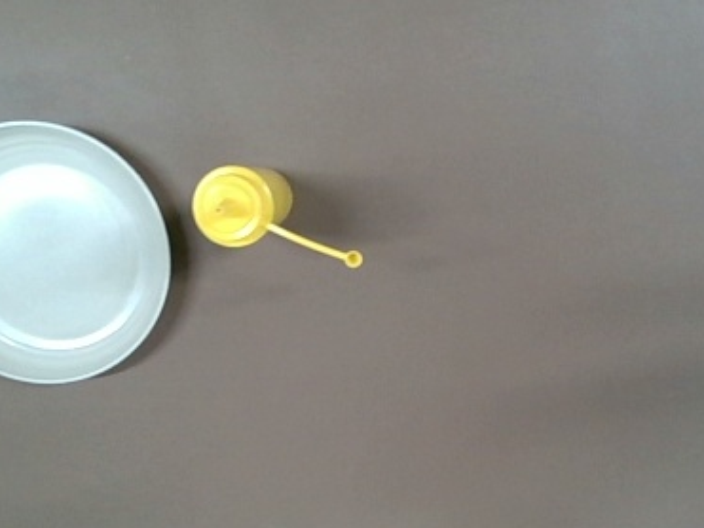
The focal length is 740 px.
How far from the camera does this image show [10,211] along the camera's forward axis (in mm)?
575

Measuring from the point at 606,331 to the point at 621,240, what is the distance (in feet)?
0.25

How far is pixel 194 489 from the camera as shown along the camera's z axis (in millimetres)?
613

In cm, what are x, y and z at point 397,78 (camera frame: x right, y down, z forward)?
(3.5, -13.9, 56.5)

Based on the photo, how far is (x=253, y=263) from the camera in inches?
23.07

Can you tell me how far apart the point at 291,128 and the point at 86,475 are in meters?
0.33

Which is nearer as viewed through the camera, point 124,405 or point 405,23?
point 405,23

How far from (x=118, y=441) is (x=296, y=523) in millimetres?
165

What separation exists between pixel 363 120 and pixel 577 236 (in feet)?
0.63

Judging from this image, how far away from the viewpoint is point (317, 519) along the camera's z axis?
61.6cm

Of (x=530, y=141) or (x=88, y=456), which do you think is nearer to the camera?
(x=530, y=141)

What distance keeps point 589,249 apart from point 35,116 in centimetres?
44.0

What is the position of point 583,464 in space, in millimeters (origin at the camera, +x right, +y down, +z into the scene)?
(197, 171, 607)

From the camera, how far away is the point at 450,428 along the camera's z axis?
1.979ft

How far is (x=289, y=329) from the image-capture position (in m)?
0.59

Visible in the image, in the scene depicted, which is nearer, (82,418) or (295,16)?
(295,16)

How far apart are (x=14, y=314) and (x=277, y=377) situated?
0.697ft

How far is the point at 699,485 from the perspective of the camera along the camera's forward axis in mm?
609

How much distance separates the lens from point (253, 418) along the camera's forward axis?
0.60 metres

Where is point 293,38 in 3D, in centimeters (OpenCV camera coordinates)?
(-4.3, -16.6, 56.2)

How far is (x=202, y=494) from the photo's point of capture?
61.4 centimetres
